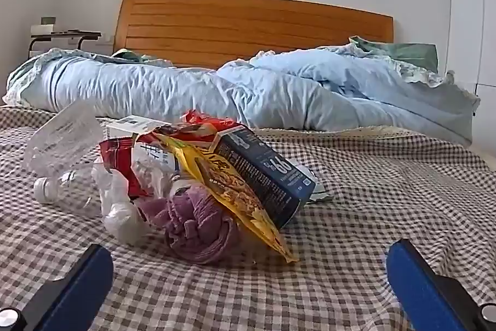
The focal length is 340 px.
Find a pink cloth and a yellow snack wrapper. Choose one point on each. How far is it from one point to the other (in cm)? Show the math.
Pink cloth: at (199, 229), depth ≈ 31.5 cm
Yellow snack wrapper: at (205, 167), depth ≈ 35.0 cm
Offset across the image ≈ 5.8 cm
Depth offset = 35.0 − 31.5 = 3.5 cm
Distance = √(offset across the image² + depth offset²) = √(5.8² + 3.5²) = 6.8 cm
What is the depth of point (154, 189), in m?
0.386
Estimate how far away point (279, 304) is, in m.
0.252
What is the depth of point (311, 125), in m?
0.819
